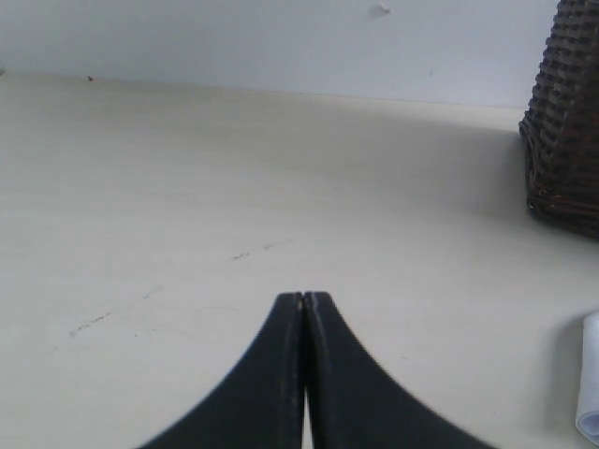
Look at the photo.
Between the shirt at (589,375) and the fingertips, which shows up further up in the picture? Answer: The fingertips
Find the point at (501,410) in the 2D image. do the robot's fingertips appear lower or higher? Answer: Higher
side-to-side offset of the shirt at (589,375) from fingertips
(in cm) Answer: 18.6 centimetres to the right
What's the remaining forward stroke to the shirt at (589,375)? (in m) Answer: Around 0.141 metres
